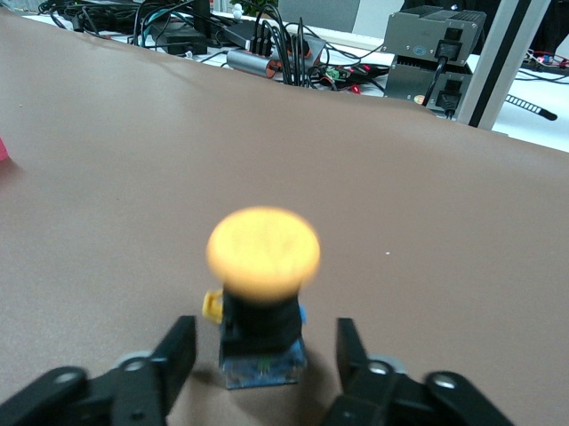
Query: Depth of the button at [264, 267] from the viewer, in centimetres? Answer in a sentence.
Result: The depth of the button at [264, 267] is 10.8 centimetres.
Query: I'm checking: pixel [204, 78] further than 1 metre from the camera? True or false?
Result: False.
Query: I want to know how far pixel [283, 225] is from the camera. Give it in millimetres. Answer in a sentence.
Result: Pixel [283, 225] appears at a camera distance of 124 millimetres.
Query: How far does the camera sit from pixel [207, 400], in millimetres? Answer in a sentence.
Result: The depth of pixel [207, 400] is 144 millimetres.
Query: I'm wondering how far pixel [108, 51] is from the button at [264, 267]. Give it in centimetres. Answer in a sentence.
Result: The segment joining the button at [264, 267] and pixel [108, 51] has a length of 69.2 centimetres.
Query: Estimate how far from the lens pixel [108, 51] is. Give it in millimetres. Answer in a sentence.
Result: From where the picture was taken, pixel [108, 51] is about 630 millimetres away.
